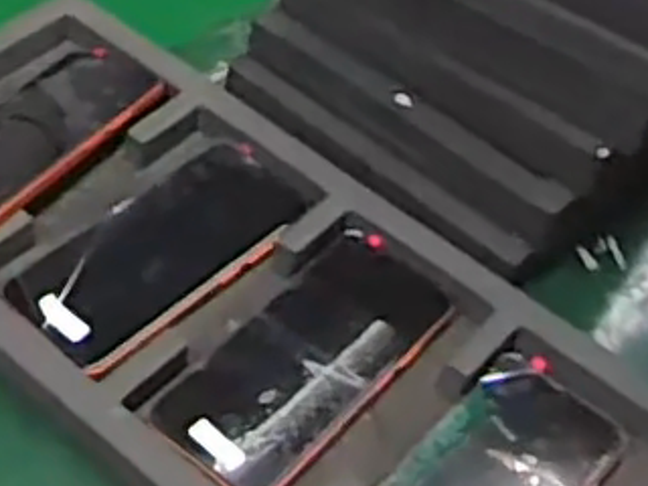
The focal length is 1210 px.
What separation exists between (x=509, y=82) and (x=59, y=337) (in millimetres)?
282

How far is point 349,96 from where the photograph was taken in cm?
72.7

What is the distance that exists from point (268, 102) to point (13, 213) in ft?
0.606

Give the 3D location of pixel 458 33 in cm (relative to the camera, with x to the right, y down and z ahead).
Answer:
(7.5, -11.7, 68.3)

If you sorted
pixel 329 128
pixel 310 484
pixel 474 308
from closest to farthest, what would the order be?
1. pixel 310 484
2. pixel 474 308
3. pixel 329 128

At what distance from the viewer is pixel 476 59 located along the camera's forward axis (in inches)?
26.93

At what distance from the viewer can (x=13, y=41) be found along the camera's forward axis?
0.753 meters

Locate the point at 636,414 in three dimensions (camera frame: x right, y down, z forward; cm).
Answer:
(16.0, 8.8, 63.4)

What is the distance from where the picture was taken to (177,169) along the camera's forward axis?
0.704 metres

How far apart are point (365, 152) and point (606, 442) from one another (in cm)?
22.2

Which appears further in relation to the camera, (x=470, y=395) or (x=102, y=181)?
(x=102, y=181)

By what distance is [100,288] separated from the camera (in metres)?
0.640

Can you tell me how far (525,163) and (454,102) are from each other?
0.175 feet

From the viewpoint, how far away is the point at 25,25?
0.764m

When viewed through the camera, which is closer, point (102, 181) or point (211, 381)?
point (211, 381)

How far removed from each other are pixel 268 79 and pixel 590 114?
204 mm

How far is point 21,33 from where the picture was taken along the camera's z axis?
2.494 ft

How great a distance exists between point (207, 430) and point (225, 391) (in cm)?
2.7

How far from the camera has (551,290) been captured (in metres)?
0.733

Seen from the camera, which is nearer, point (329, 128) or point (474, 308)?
point (474, 308)

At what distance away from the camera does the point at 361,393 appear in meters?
0.629

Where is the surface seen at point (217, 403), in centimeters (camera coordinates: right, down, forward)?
(-5.4, 8.1, 60.6)

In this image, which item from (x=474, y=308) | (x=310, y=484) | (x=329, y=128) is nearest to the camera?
(x=310, y=484)
